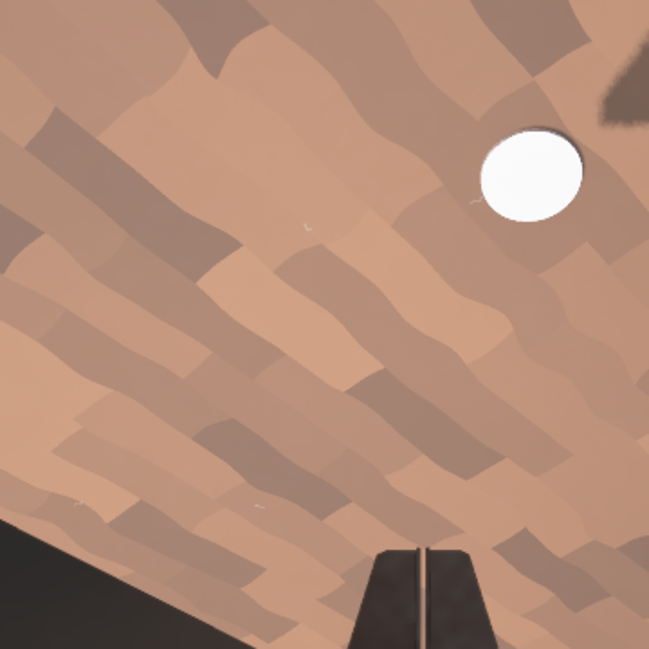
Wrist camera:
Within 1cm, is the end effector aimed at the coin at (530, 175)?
No.
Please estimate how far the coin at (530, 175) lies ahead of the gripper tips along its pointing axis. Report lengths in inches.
Roughly 4.1in.
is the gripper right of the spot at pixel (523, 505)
No.
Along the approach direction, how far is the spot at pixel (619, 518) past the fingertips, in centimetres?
About 12.4cm, forward only.
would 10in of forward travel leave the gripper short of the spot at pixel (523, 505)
No.
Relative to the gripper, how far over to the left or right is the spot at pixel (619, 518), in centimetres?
Looks like 6.7cm to the right.
